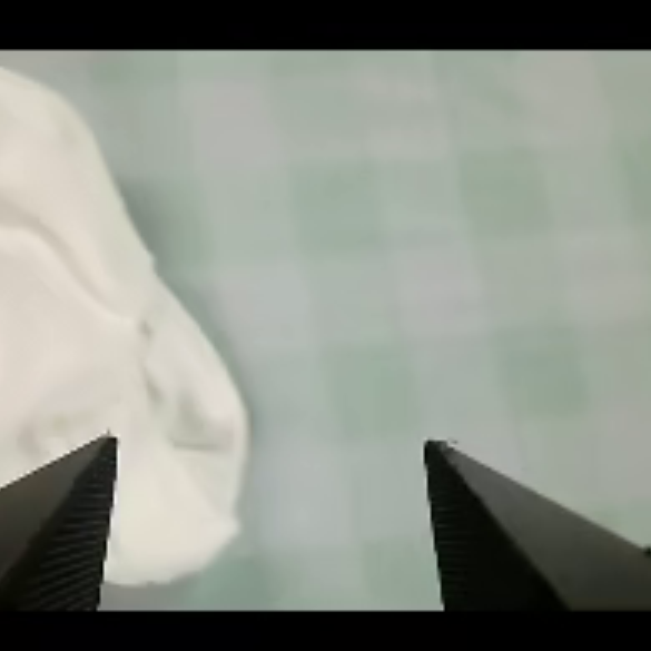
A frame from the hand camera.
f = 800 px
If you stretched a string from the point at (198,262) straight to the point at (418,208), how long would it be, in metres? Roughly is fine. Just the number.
0.10

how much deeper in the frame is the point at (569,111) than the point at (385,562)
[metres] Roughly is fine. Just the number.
0.05

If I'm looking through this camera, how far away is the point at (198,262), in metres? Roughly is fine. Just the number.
0.34

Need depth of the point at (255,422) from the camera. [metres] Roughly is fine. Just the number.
0.33

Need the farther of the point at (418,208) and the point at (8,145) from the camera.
point at (418,208)

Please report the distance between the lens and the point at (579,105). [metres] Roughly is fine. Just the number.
0.39

